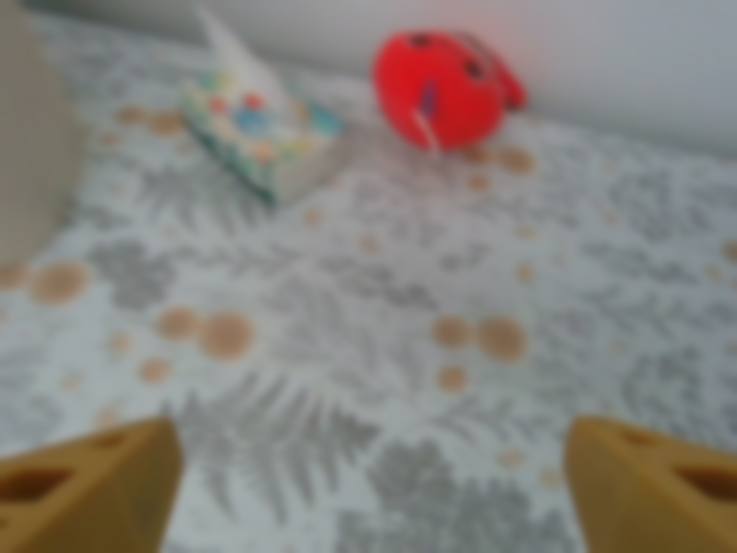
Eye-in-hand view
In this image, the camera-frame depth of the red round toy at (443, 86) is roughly 382 mm.
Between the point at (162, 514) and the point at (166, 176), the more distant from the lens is the point at (166, 176).
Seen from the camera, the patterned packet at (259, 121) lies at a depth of 385 mm.
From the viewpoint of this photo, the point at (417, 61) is 387 mm away.
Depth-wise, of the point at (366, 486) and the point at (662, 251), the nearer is the point at (366, 486).
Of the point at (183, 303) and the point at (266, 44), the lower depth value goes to the point at (183, 303).
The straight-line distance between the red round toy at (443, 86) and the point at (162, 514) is 374 mm.
